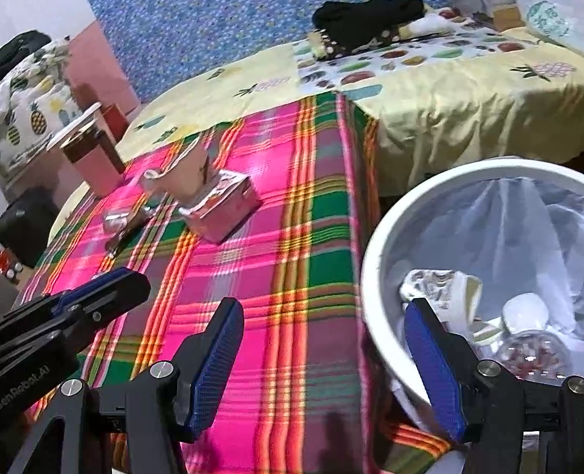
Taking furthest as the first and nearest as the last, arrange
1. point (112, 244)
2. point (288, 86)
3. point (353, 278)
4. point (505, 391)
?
point (288, 86) → point (112, 244) → point (353, 278) → point (505, 391)

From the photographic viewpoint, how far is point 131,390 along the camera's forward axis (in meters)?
0.07

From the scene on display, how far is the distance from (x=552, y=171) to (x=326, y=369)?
0.848ft

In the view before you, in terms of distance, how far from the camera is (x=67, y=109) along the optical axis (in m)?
1.05

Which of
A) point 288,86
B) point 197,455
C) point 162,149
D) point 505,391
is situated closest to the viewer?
point 505,391

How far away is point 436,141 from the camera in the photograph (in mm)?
582

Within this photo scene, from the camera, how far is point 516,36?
72.8cm

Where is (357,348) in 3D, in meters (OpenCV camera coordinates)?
(0.041, 0.072, 0.199)

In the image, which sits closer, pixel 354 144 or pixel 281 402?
pixel 281 402

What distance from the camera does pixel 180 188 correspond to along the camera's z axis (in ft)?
1.09

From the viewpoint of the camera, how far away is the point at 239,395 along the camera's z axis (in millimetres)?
199

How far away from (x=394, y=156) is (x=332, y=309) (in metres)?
0.48

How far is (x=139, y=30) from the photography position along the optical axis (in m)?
1.27

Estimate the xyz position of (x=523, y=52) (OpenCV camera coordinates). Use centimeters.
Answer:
(62.3, -50.5, 61.7)

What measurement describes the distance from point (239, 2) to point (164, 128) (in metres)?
0.72

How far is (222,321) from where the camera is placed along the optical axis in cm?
10.1

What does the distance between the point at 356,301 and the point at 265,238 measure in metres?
0.12

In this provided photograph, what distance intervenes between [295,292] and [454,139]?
1.668ft

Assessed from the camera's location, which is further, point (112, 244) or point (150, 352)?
point (112, 244)

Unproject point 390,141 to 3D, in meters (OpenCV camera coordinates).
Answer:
(0.191, -0.187, 0.598)

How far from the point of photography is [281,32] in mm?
1289

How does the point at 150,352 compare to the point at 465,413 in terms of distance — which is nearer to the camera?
the point at 465,413

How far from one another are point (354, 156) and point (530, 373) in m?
0.30
